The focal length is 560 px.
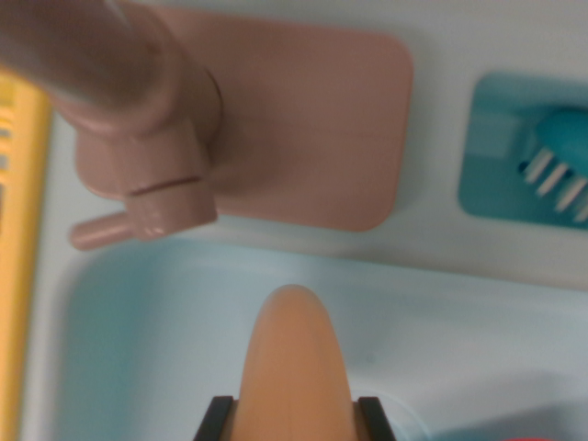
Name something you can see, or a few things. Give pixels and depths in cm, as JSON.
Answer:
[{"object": "pink faucet", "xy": [147, 119], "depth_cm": 10.2}, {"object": "pale teal sink basin", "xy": [147, 330], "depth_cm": 21.9}, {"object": "blue brush", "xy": [560, 152], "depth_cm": 16.7}, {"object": "pink base plate", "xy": [313, 129], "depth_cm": 14.2}, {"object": "teal dish", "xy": [501, 147], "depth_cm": 19.5}]

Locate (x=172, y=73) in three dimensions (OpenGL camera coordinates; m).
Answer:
(-0.023, 0.028, -0.103)

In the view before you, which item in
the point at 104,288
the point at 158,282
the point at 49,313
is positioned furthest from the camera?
the point at 158,282

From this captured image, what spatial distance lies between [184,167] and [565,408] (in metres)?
0.18

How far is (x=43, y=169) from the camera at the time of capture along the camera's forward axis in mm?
158

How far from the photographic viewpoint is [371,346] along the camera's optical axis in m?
0.22

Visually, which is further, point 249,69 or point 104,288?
point 104,288

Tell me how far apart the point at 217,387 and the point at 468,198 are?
0.394 ft

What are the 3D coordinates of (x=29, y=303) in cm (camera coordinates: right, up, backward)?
(-7.6, -2.2, -16.0)

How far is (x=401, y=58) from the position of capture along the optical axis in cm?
14.1

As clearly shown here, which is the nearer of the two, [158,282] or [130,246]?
[130,246]

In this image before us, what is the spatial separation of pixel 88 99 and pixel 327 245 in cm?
8.0

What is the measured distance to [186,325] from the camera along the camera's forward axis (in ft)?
0.73

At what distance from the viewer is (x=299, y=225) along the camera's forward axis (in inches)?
5.92

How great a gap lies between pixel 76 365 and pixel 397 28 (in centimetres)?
13.9

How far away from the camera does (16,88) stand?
0.15 metres

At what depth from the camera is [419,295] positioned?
218 mm

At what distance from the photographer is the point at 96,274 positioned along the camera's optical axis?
0.567ft
